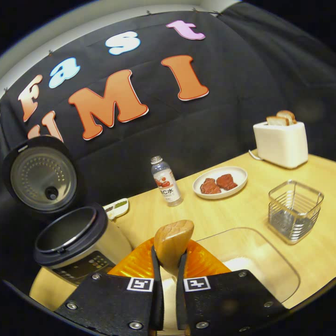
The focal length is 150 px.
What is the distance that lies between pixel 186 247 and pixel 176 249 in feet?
0.058

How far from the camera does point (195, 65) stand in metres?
0.575

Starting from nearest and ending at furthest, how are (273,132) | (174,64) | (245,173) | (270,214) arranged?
1. (270,214)
2. (273,132)
3. (245,173)
4. (174,64)

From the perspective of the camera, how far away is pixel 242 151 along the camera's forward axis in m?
0.733

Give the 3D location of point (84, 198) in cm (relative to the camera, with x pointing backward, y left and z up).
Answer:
(-37.6, 24.1, -9.7)

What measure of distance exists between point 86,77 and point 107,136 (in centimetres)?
38.8

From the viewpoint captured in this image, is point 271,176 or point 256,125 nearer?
point 271,176

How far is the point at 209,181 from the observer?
552 mm

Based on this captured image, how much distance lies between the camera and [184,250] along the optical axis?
3.68 inches

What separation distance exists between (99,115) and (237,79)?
734 mm

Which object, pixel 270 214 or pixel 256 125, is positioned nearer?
pixel 270 214

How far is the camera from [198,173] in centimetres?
72.3

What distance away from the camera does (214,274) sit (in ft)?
0.200

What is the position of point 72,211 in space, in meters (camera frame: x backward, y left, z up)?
(-0.348, 0.274, -0.139)

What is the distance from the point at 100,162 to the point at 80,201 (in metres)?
0.374

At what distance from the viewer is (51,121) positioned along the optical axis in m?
0.601

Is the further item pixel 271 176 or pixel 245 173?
pixel 245 173

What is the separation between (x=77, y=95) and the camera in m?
0.573

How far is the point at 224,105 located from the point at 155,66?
1.334ft

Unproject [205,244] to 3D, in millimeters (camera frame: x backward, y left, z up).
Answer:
(-251, -73, -169)

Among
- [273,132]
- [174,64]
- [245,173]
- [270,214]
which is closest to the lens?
[270,214]

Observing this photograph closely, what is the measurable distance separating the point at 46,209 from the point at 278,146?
756 millimetres

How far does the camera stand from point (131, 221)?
498mm
